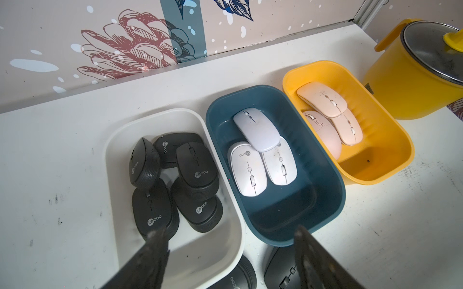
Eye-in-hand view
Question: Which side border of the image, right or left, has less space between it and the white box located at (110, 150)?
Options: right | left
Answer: left

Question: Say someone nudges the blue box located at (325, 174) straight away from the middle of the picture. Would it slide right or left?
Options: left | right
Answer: right

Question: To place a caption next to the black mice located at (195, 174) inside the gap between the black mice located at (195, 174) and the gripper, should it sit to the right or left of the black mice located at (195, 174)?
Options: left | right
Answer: right

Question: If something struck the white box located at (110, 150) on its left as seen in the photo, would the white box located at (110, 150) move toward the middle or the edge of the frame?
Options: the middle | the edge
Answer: the middle

